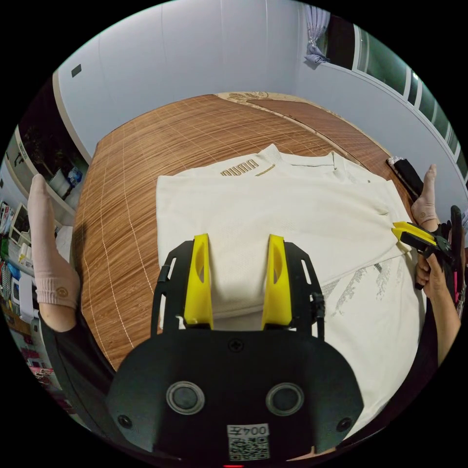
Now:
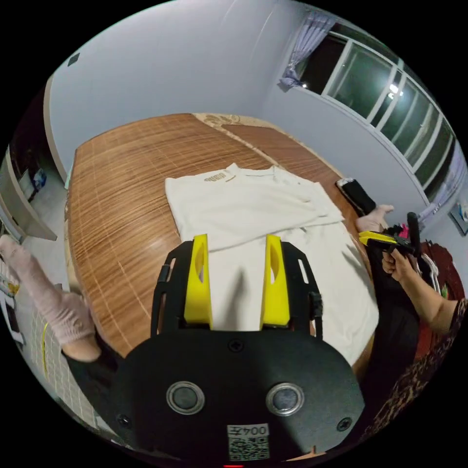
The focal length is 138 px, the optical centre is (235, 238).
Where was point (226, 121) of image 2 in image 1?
[252, 97]
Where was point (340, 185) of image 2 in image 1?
[392, 164]
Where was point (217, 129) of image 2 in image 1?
[241, 104]
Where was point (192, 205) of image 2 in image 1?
[191, 173]
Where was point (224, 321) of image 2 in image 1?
hidden
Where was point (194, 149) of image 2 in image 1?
[210, 122]
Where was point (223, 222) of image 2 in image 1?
[231, 191]
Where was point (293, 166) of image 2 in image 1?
[334, 136]
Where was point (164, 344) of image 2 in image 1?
on the gripper
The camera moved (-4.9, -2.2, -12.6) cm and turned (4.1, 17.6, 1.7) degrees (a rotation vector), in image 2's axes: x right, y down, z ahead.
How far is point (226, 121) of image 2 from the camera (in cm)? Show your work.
Match in image 1: (252, 97)
Lens distortion: too large to triangulate
Estimated depth ≈ 84.2 cm
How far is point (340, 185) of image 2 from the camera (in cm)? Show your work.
Match in image 1: (392, 164)
Lens distortion: too large to triangulate
Estimated depth ≈ 73.3 cm
